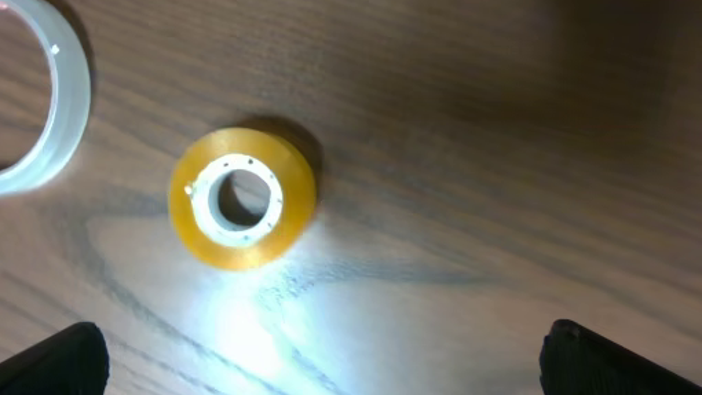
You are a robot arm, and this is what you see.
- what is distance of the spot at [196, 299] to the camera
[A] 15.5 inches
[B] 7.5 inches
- [B]
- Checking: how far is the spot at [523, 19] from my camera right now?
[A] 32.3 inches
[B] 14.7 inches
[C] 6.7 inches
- [C]
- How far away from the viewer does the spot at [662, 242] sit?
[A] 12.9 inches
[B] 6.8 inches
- [B]
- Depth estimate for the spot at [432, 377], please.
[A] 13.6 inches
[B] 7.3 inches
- [B]
